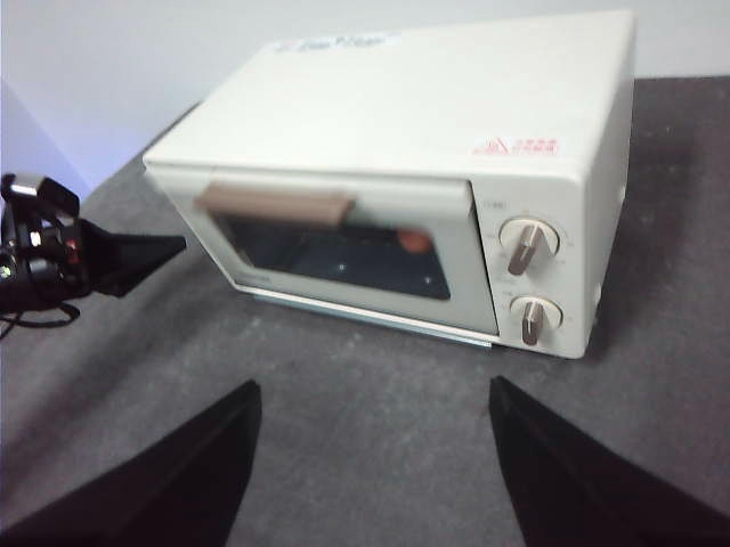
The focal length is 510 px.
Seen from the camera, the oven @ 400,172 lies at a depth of 325 mm.
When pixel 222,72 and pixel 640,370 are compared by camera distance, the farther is pixel 222,72.
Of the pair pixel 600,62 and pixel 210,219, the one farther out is pixel 210,219.
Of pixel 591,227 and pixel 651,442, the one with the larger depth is pixel 651,442.
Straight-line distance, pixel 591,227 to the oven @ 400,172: 121 mm.
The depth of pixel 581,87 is 331 mm.
